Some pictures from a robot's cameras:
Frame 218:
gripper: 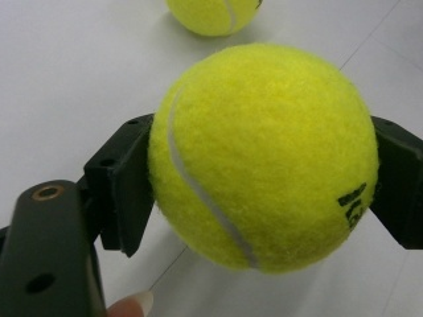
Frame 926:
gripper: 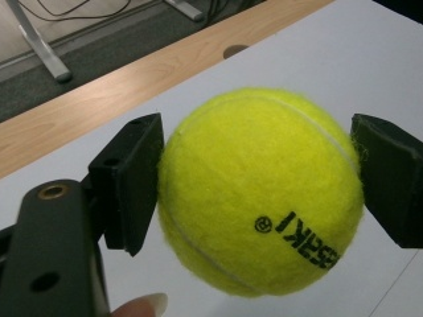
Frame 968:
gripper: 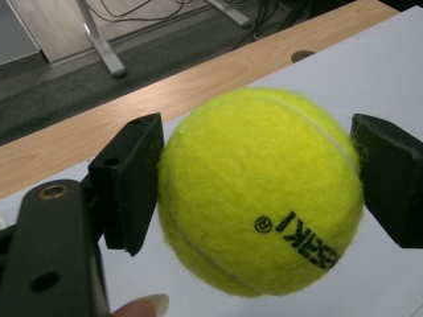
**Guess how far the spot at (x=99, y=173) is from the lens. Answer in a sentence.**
The spot at (x=99, y=173) sits 0.069m from the camera.

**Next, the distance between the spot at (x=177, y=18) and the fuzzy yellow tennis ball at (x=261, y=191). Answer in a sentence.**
distance from the spot at (x=177, y=18) to the fuzzy yellow tennis ball at (x=261, y=191) is roughly 1.957m

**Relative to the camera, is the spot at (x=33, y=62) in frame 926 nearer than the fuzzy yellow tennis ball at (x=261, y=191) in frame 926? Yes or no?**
no

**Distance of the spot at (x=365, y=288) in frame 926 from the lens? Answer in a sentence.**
The spot at (x=365, y=288) in frame 926 appears at a camera distance of 0.213m.

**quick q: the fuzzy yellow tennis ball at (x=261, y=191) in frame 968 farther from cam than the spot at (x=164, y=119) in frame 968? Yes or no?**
no

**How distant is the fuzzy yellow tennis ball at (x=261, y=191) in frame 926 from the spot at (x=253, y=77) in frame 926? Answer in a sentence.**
A string stretched from the spot at (x=253, y=77) in frame 926 to the fuzzy yellow tennis ball at (x=261, y=191) in frame 926 would measure 0.317m.

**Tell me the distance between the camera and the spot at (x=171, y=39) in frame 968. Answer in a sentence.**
The spot at (x=171, y=39) in frame 968 has a depth from the camera of 1.665m.

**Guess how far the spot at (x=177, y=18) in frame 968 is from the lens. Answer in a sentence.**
The picture puts the spot at (x=177, y=18) in frame 968 at a depth of 1.798m.

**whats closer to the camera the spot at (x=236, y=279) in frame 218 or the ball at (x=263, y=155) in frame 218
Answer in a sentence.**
The spot at (x=236, y=279) in frame 218 and the ball at (x=263, y=155) in frame 218 differ in depth, and the closer of them is the ball at (x=263, y=155) in frame 218.

